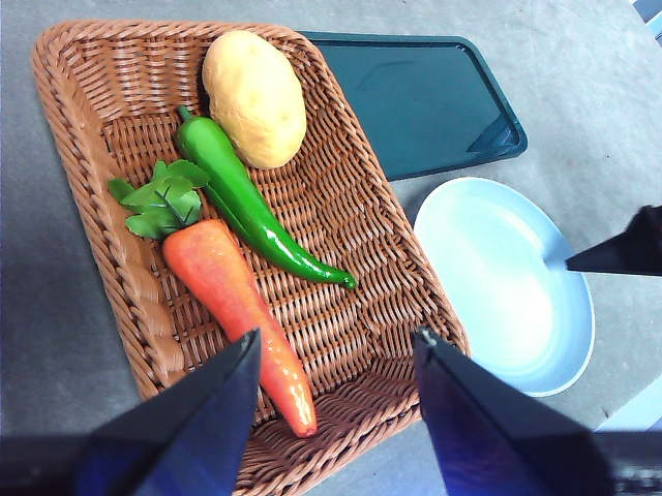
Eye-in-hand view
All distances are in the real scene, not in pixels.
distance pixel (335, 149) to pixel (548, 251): 9.9 inches
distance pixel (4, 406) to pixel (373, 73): 16.1 inches
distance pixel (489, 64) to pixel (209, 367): 23.3 inches
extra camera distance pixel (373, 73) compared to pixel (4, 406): 9.2 inches
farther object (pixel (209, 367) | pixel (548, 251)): Pixel (548, 251)
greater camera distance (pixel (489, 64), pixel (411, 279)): Pixel (489, 64)
